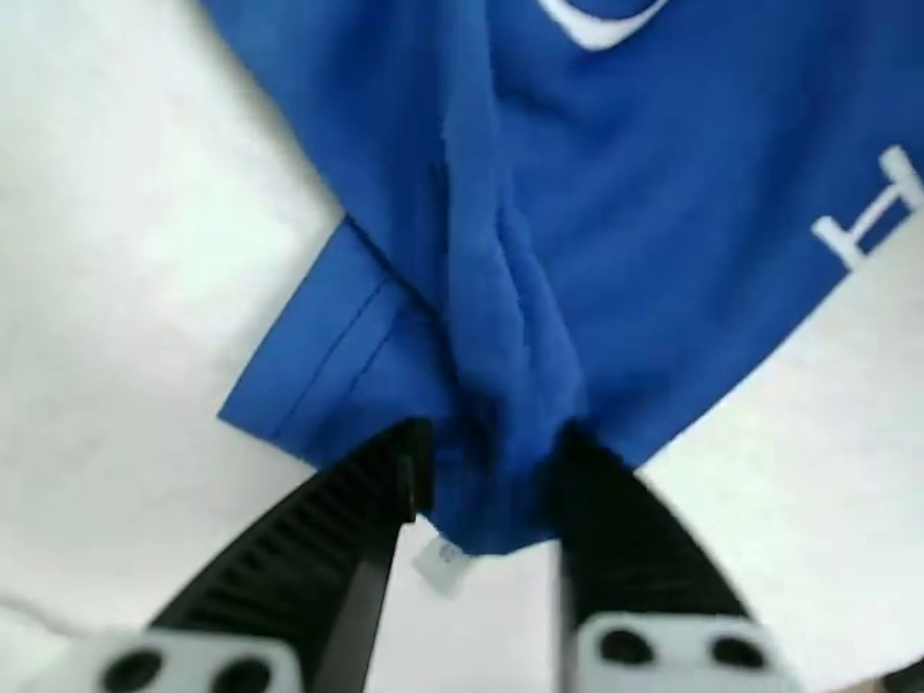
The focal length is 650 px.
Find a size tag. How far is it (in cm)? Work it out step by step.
Location: (441, 563)
Edge pixels: (422, 551), (461, 580)
Size in the image = √((461 - 422)² + (580 - 551)²) = 49 px
True size ≈ 1.2 cm
Distance = focal length · true size / size in the image = 650 · 1.2 / 49 = 15.9 cm
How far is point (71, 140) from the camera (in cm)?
11.9
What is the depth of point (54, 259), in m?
0.128
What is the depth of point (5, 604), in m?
0.162
